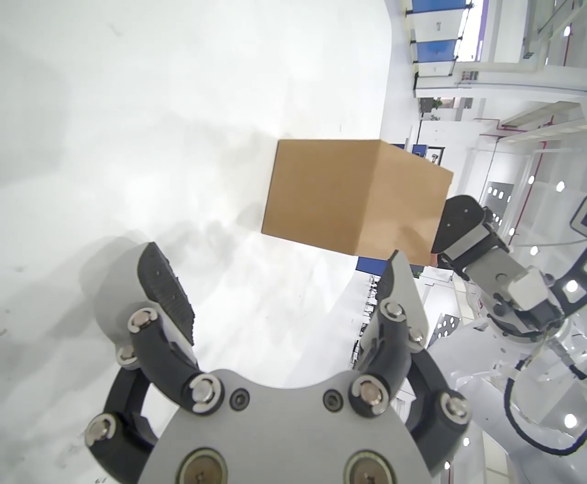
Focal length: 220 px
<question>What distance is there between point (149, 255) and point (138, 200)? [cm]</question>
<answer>roughly 2.7 centimeters</answer>
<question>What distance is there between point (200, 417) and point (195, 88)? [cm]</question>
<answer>roughly 13.7 centimeters</answer>
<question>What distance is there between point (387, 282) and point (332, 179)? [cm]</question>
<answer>roughly 8.9 centimeters</answer>
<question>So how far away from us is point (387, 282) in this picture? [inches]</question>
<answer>roughly 4.0 inches</answer>
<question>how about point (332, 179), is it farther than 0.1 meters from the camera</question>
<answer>yes</answer>
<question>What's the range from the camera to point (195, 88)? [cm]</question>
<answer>roughly 10.7 centimeters</answer>
